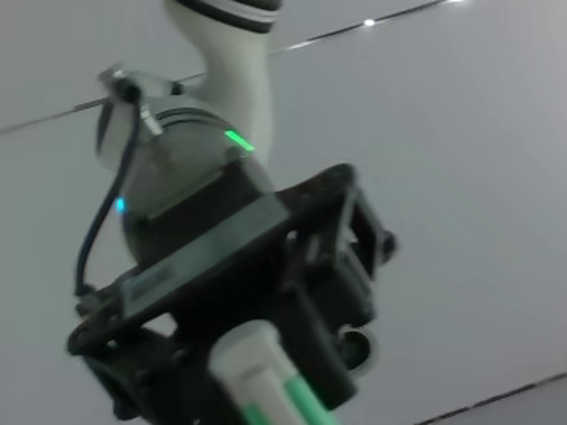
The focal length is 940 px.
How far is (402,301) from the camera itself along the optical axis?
0.943 meters

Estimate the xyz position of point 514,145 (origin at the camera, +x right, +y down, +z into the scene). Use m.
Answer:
(0.224, -0.065, 0.935)

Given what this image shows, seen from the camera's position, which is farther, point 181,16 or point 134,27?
point 134,27

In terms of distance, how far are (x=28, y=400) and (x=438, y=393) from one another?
40.9 centimetres

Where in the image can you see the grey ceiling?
[530, 159]

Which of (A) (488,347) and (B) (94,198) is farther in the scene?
(A) (488,347)

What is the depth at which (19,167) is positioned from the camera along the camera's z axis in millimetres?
822

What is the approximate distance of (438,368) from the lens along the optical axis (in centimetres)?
96.9

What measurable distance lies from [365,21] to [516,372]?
39.6 centimetres

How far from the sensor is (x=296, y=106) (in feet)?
2.864

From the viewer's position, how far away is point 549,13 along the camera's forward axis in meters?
0.916

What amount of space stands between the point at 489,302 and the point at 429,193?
0.134m

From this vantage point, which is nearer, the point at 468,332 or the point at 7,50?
the point at 7,50

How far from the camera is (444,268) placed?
0.945 metres

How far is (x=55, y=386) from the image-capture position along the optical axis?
875mm

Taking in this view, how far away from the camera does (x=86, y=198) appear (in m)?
0.844

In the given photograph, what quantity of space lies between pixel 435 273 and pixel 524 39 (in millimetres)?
239

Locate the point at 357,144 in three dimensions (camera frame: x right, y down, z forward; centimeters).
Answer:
(7.0, -6.5, 89.5)
